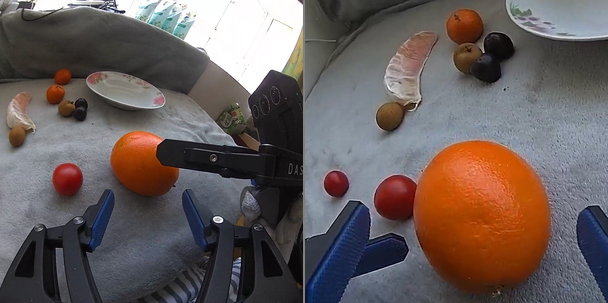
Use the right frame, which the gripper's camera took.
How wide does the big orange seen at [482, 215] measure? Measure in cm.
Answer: Looks like 6.0 cm.
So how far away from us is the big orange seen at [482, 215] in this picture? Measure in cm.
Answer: Somewhere near 11.6 cm.
